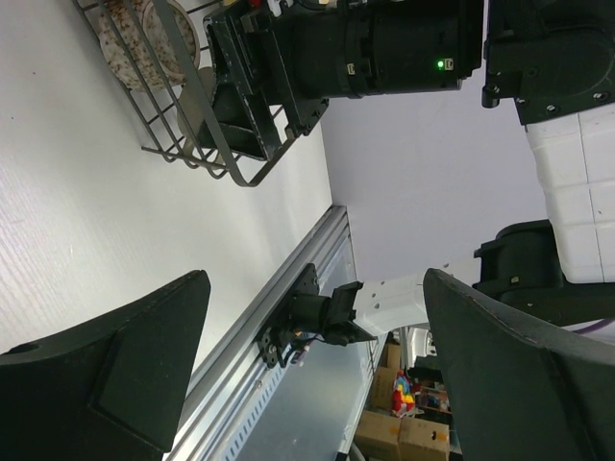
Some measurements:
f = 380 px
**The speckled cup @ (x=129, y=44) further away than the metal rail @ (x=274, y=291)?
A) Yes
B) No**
B

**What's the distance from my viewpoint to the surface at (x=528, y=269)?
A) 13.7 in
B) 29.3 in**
A

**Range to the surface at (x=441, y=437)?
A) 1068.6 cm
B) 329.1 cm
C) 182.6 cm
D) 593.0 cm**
B

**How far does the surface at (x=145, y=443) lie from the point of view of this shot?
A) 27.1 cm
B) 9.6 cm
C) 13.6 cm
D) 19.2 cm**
B

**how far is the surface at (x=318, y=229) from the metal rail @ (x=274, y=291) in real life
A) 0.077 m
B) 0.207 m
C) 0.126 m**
B

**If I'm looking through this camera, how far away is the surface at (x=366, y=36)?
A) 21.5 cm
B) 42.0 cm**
A

